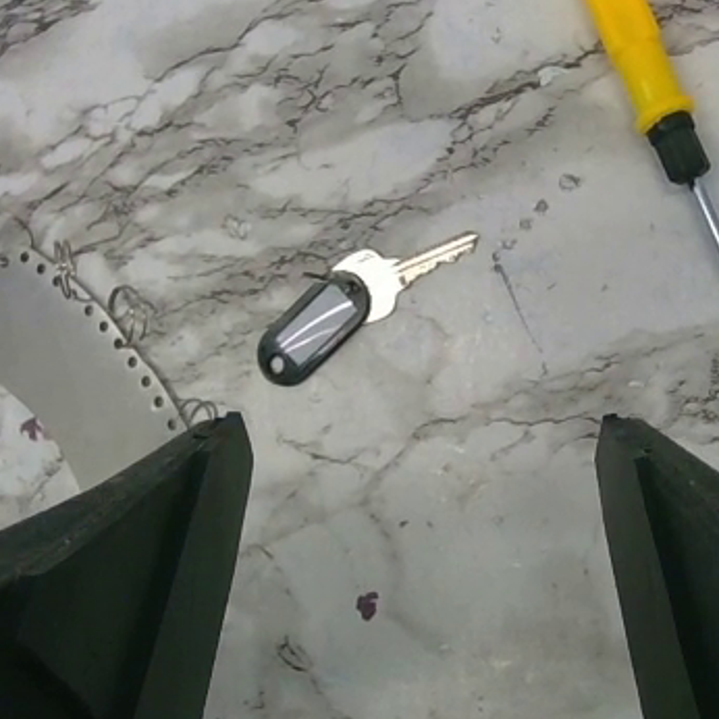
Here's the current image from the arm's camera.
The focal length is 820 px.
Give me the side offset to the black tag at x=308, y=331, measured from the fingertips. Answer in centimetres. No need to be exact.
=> 4 to the left
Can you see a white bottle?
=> No
